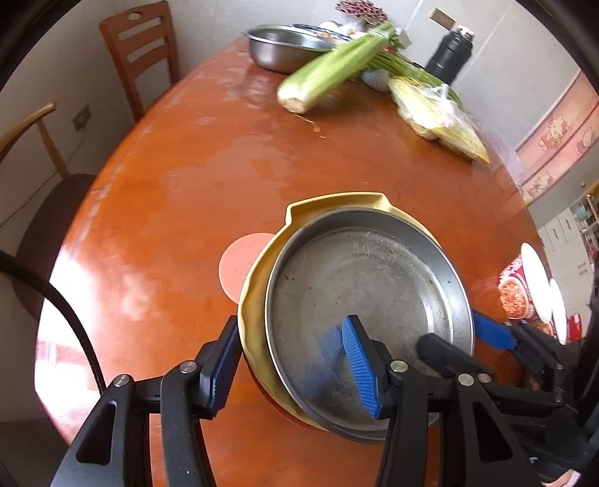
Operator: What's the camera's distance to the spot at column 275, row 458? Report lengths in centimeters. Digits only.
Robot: 9.8
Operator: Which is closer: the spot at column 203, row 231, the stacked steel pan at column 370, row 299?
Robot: stacked steel pan at column 370, row 299
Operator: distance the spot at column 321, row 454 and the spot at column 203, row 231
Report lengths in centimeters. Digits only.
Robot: 17.3
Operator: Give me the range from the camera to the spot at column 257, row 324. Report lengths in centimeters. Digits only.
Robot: 10.7
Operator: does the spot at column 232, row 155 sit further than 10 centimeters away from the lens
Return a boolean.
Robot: True
